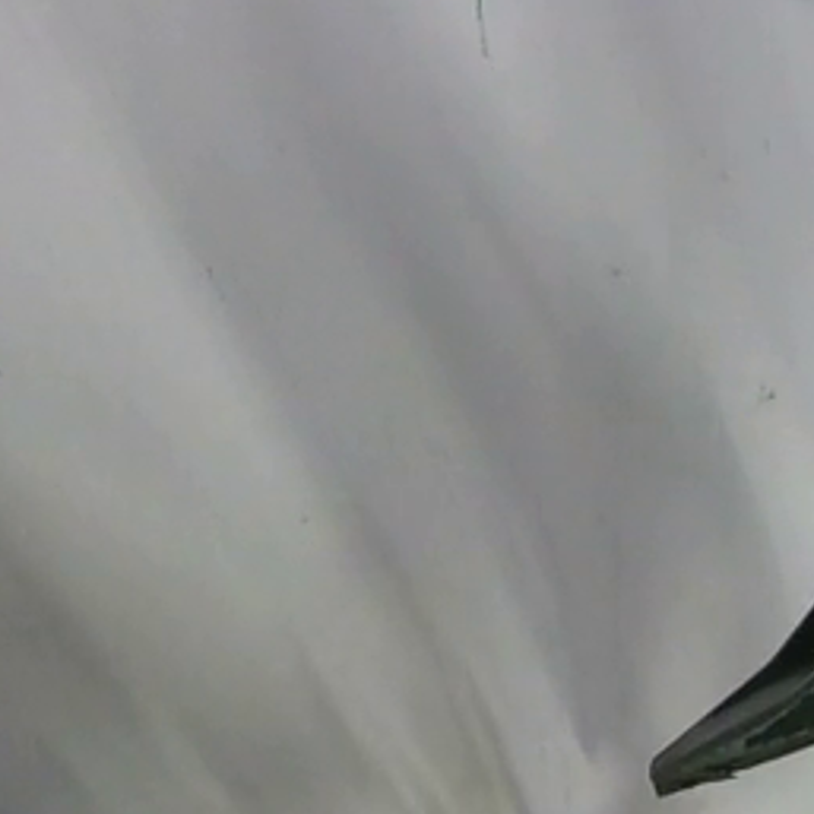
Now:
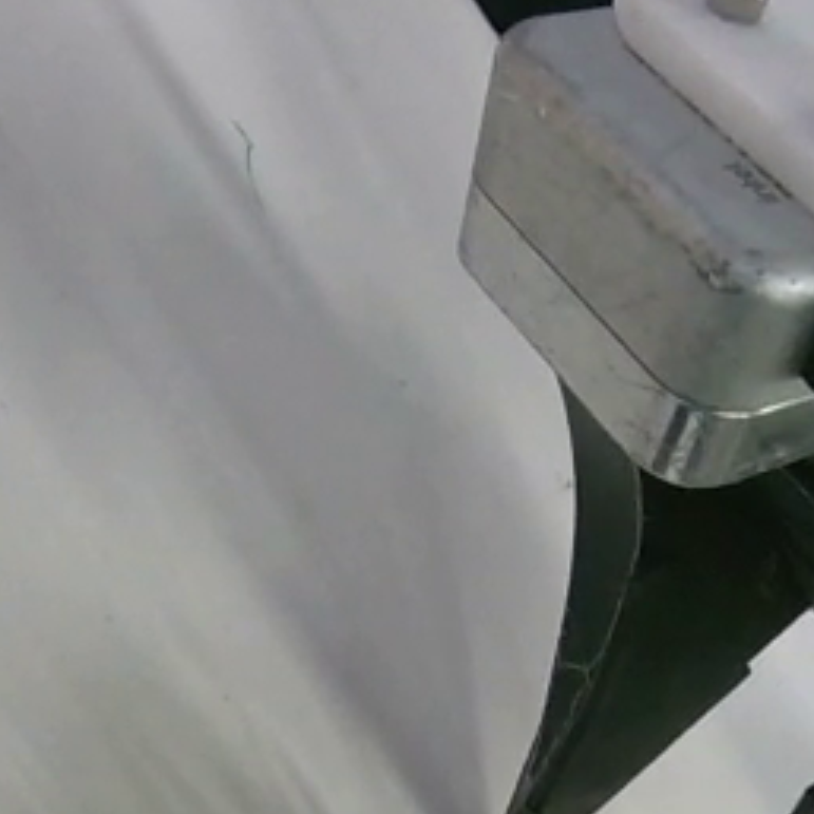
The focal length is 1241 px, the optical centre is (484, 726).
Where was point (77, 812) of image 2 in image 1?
[259, 733]
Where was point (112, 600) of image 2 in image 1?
[307, 501]
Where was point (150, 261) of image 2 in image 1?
[369, 118]
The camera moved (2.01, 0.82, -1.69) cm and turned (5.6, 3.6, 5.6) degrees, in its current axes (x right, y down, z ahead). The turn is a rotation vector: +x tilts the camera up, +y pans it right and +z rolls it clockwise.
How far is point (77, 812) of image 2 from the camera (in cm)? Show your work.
In image 1: (259, 733)
Lens distortion: small
Corrected for the turn = (259, 733) rotated by (-5.6, -3.6, -5.6) degrees = (184, 882)
Shift in x = 184 − 77 = 107 px
Pixels from centre = 184 − 484 = -300 px
Depth = (focal length × move right − pixels from centre × move ahead) / shift = (1241 × 2.01 − (-300) × (-1.69)) / 107 = (2494.41 − 507) / 107 = 1987.41 / 107 = 18.6 cm
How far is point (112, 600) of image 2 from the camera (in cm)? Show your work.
In image 1: (307, 501)
Lens distortion: small
Corrected for the turn = (307, 501) rotated by (-5.6, -3.6, -5.6) degrees = (214, 645)
Shift in x = 214 − 112 = 102 px
Pixels from centre = 214 − 484 = -270 px
Depth = (focal length × move right − pixels from centre × move ahead) / shift = (1241 × 2.01 − (-270) × (-1.69)) / 102 = (2494.41 − 456.3) / 102 = 2038.11 / 102 = 20.0 cm
